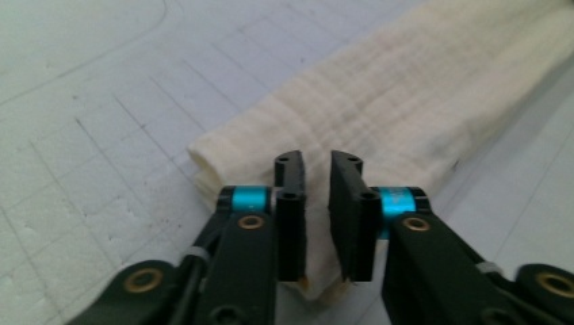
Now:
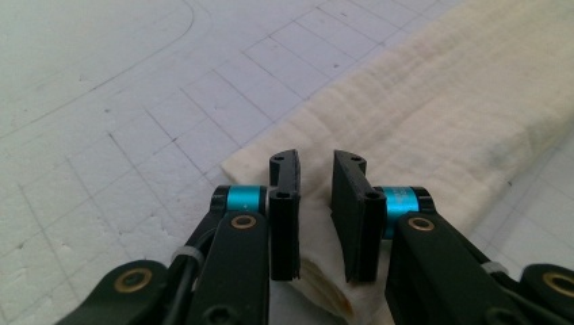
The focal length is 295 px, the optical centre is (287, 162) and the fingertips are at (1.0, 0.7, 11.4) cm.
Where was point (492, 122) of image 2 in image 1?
[435, 116]
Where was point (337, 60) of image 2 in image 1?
[304, 54]
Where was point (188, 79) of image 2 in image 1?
[159, 68]
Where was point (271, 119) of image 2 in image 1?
[238, 109]
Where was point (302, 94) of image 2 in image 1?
[269, 85]
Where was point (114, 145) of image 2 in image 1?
[81, 131]
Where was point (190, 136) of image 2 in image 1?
[158, 123]
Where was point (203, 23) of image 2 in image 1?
[175, 16]
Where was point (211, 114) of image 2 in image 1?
[181, 102]
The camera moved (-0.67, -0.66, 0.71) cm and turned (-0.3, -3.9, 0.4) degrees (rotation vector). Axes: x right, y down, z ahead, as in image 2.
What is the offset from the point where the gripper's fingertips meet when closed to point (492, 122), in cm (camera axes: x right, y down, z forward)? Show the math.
Same point in image 1: (435, 116)
Lens distortion: small
With the camera's turn undone = (435, 116) rotated by (0.3, 3.9, -0.4) degrees = (461, 112)
Shift in x = 461 − 492 = -31 px
Pixels from centre = 461 − 287 = 174 px
Depth = (focal length × move right − pixels from centre × move ahead) / shift = (295 × (-0.67) − 174 × 0.71) / (-31) = (-197.65 − 123.54) / (-31) = -321.19 / (-31) = 10.4 cm
Right of the camera = (x − centre x) × depth / focal length = (492 − 287) × 10.4 / 295 = 7.2 cm
Down from the camera = (y − centre y) × depth / focal length = (122 − 162) × 10.4 / 295 = -1.4 cm
From the fingertips = (right, down, depth) − fingertips = (7.2, -1.4, 10.4) − (1.0, 0.7, 11.4) = (6.2, -2.1, -1.0) cm
Between the fingers? no
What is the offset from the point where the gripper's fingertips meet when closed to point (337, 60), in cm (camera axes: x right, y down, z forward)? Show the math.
Same point in image 1: (304, 54)
Lens distortion: small, but there's too little parallax to triangulate reliably
Depth by eye ≈ 15.7 cm
Right of the camera = (x − centre x) × depth / focal length = (337 − 287) × 15.7 / 295 = 2.7 cm
Down from the camera = (y − centre y) × depth / focal length = (60 − 162) × 15.7 / 295 = -5.4 cm
From the fingertips = (right, down, depth) − fingertips = (2.7, -5.4, 15.7) − (1.0, 0.7, 11.4) = (1.7, -6.1, 4.3) cm
Between the fingers? no
